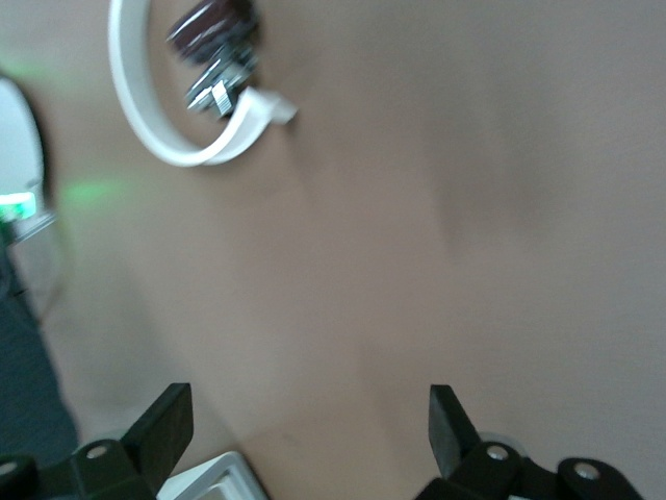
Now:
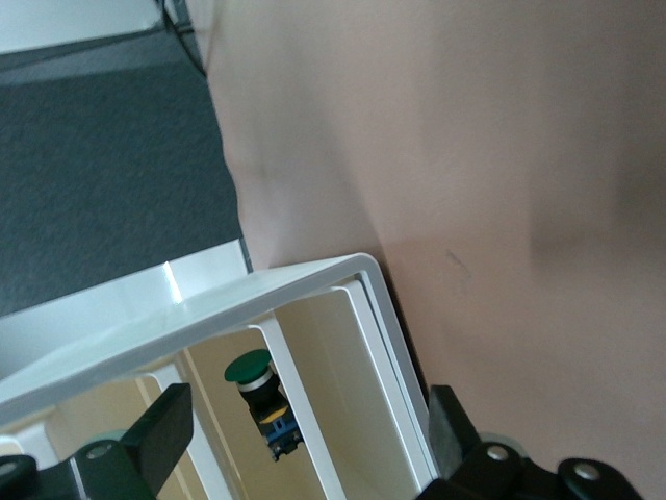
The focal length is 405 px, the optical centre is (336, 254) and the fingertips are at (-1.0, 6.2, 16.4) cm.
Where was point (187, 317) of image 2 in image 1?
out of view
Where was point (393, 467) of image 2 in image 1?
out of view
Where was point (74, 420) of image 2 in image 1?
out of view
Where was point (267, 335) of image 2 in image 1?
out of view
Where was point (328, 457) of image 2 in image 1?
out of view
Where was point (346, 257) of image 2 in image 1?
[215, 460]
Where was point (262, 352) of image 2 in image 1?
out of view
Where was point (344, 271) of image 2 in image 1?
[217, 471]
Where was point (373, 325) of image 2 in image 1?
out of view
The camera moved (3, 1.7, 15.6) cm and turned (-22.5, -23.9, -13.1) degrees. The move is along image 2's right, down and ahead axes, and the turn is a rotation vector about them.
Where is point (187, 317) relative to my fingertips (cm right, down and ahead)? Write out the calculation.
Match in image 1: out of view, so can't triangulate
Depth ≈ 28.9 cm
Right of the camera = (x − centre x) × depth / focal length = (187 − 336) × 28.9 / 405 = -10.6 cm
Down from the camera = (y − centre y) × depth / focal length = (317 − 254) × 28.9 / 405 = 4.5 cm
Offset = (right, down, depth) − fingertips = (-10.6, 4.5, 28.9) − (-1.0, 6.2, 16.4) = (-9.6, -1.7, 12.5) cm
Is that point where the fingertips would close? no
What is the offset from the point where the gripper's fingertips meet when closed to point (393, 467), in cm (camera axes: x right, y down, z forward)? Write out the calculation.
Match in image 1: out of view, so can't triangulate
Depth ≈ 33.5 cm
Right of the camera ≈ 4.8 cm
Down from the camera ≈ 17.8 cm
Offset = (right, down, depth) − fingertips = (4.8, 17.8, 33.5) − (-1.0, 6.2, 16.4) = (5.8, 11.6, 17.1) cm
Is that point where the fingertips would close? no
